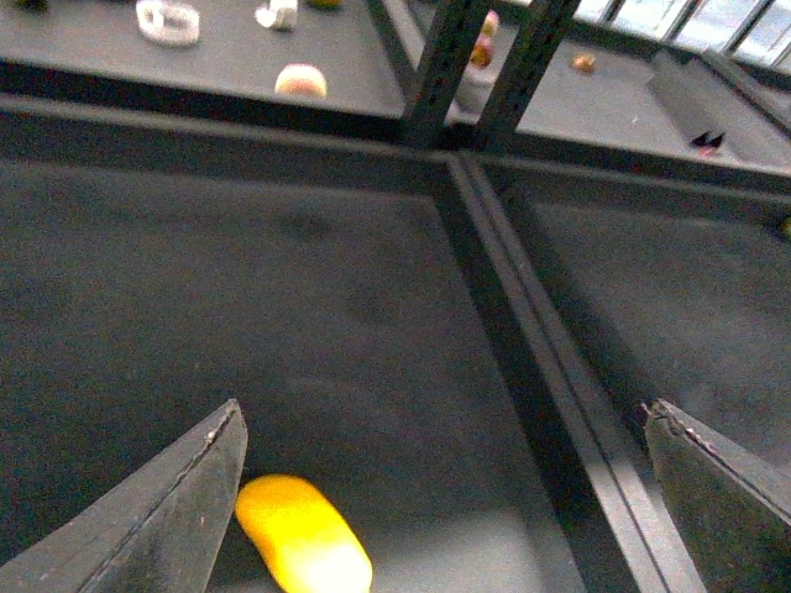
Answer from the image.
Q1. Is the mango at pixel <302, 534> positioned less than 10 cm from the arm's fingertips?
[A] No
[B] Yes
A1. [A]

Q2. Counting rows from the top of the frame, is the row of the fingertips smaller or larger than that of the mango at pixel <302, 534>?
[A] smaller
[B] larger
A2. [A]

